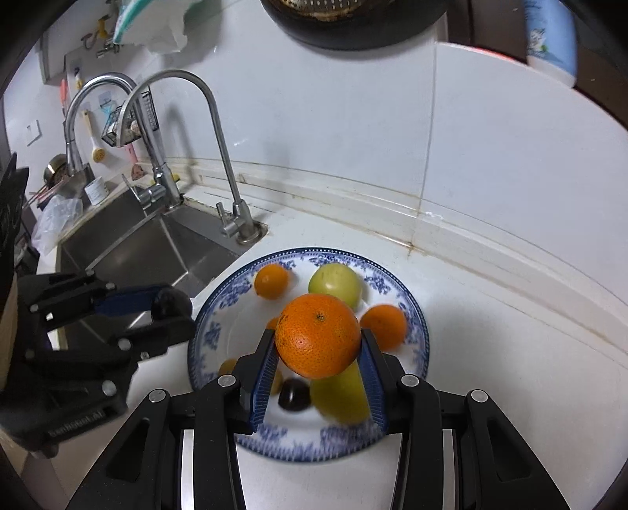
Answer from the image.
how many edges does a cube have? twelve edges
Give me the range from the camera to the tiled wall seen at (353,137). Tell me briefly. About 256 millimeters from the camera.
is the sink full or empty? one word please empty
camera to the large orange seen at (317,340) distance pls
Answer in a sentence. The camera is 103 millimeters from the large orange seen at (317,340).
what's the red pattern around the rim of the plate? the pattern around the plate's rim is blue, not red.
For this image, determine the depth of pixel (380,401). Tell me briefly. Roughly 72 millimeters.
Measure the straight-line distance from the tiled wall seen at (353,137) to pixel (140,345). Tell me briefly. roughly 287 millimeters
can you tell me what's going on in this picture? a gripper is holding an orange above a plate of fruit on a white kitchen counter, with a metal sink and faucets off to the left.
